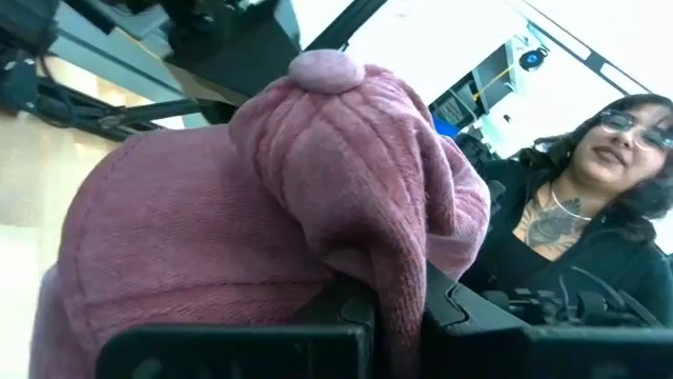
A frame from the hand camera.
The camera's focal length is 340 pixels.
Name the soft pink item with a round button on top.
A pink fabric cap or hat
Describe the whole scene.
A pink fabric item with a round button fills much of the view, held above the dark jaws of a gripper. On the right, a person with dark hair, glasses and dark clothing looks toward the camera. Behind them is a bright indoor space with black equipment, a light floor and shelving, all seen at a tilt.
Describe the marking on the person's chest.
A large dark tattoo
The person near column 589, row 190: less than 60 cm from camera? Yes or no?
No.
